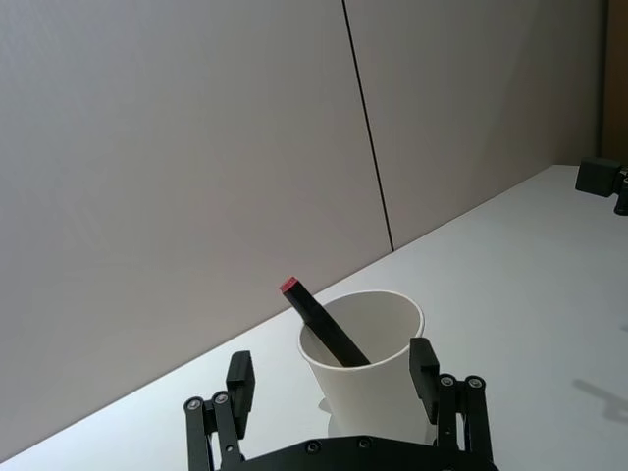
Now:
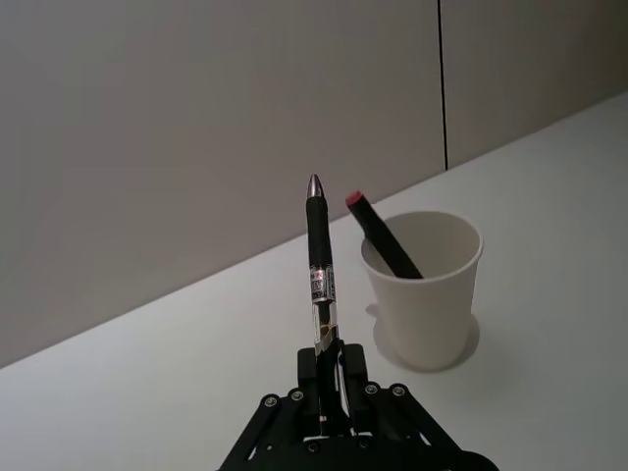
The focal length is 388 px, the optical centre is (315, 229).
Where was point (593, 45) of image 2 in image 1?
[504, 134]
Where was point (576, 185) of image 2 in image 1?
[513, 257]
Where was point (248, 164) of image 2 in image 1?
[191, 259]
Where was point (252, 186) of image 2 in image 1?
[196, 282]
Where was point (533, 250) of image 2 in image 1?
[482, 324]
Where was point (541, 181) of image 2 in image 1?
[481, 255]
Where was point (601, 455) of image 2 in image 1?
out of view
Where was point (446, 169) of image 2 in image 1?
[393, 250]
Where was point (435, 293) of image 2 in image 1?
[377, 379]
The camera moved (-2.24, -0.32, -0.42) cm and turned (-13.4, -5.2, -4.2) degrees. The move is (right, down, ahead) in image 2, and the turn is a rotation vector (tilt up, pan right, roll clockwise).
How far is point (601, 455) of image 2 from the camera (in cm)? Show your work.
In image 1: out of view, so can't triangulate
Depth ~ 24.8 cm
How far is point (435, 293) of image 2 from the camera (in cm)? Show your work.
In image 1: (377, 379)
Lens distortion: small
Without the rotation = (377, 379) rotated by (13.4, 5.2, 4.2) degrees = (401, 288)
Disparity in x = 401 - 435 = -34 px
Pixels from centre = 401 - 315 = 86 px
Depth = (focal length * move right - pixels from centre * move ahead) / disparity = (388 * (-2.24) - 86 * (-0.42)) / (-34) = (-869.12 - (-36.12)) / (-34) = -833 / (-34) = 24.5 cm
